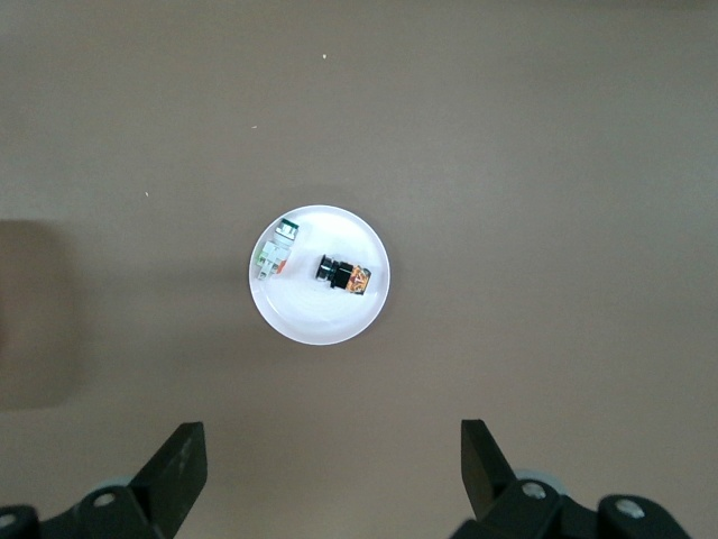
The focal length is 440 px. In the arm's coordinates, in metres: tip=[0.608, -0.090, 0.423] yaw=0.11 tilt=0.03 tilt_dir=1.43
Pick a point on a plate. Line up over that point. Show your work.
Plate: at (312, 313)
Going straight down, the gripper lands at: (348, 290)
Offset right in the image ≈ -0.049 m
Offset up in the image ≈ -0.035 m
Image right, in the arm's axes = (cos(yaw), sin(yaw)) = (cos(0.11), sin(0.11)) = (0.994, 0.110)
Image up, in the arm's axes = (-sin(yaw), cos(yaw)) = (-0.110, 0.994)
Move = offset right × image right + offset up × image up = -0.049 × (0.994, 0.110) + (-0.035) × (-0.110, 0.994) = (-0.045, -0.040) m
Target = tip + move = (0.608, -0.090) + (-0.045, -0.040) = (0.563, -0.130) m
Length of the move = √((-0.045)² + (-0.040)²) = 0.060 m
Lined up before the move (within 0.02 m)? 0.060 ≥ 0.02, so no
